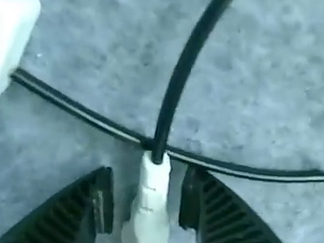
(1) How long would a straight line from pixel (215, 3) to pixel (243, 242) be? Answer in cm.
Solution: 5.7
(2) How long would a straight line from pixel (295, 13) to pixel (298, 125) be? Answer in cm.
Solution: 3.4
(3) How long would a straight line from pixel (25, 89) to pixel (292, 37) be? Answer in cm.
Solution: 7.7
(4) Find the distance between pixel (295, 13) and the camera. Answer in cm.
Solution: 11.1
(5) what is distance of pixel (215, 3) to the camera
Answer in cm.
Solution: 9.8
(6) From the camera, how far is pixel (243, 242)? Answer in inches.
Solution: 3.7
